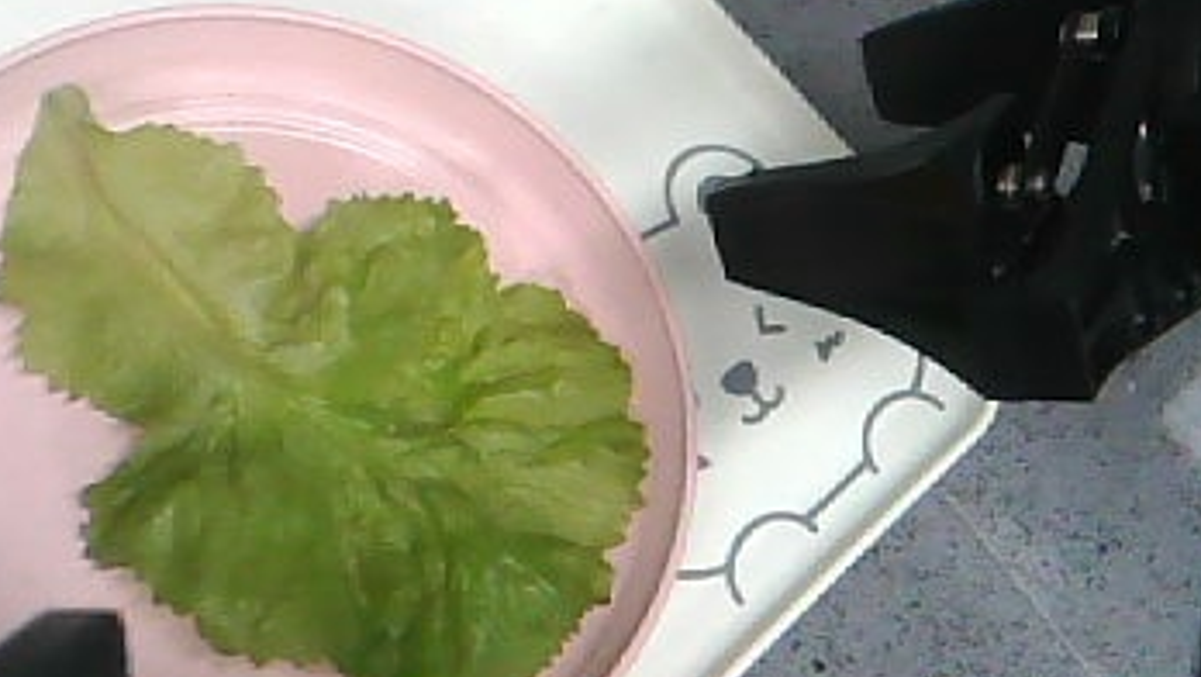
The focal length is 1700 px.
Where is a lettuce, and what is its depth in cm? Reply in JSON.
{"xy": [377, 481], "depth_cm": 37.8}
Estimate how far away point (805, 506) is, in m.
0.43
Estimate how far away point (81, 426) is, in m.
0.37
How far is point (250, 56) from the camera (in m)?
0.41
